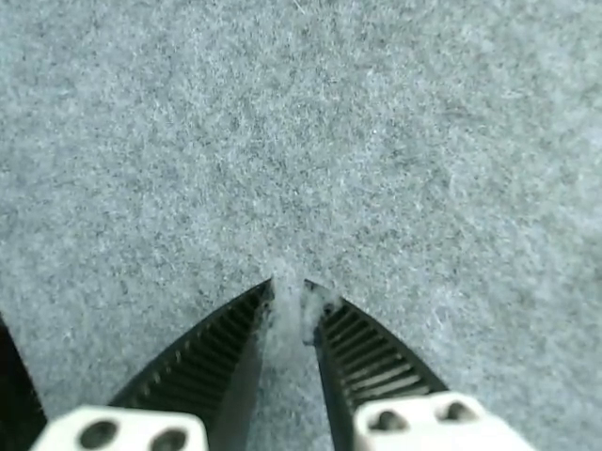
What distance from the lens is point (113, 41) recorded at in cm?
14.8

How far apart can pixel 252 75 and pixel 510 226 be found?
0.299ft

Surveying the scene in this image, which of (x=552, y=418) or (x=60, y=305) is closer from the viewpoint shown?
(x=552, y=418)

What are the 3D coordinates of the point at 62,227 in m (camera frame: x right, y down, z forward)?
(-0.080, 0.001, 0.143)

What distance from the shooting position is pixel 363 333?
0.102m

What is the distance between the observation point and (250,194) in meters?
0.134

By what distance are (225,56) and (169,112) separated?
0.085 ft

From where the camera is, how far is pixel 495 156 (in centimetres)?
12.4

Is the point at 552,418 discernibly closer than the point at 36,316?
Yes

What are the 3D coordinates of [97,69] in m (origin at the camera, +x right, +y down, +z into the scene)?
(-0.070, -0.054, 0.147)

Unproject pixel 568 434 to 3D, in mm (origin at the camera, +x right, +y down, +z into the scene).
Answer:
(72, 57, 114)

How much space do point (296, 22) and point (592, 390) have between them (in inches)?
5.42

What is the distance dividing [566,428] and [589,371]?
17 mm

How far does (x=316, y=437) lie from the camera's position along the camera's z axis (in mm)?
122

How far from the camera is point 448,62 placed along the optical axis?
12.8 cm

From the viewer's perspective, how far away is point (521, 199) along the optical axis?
0.121 metres

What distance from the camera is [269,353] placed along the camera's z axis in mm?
126

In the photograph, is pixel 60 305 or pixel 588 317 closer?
pixel 588 317

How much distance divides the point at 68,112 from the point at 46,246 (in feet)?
0.153

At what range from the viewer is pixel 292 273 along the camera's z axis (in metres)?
0.130
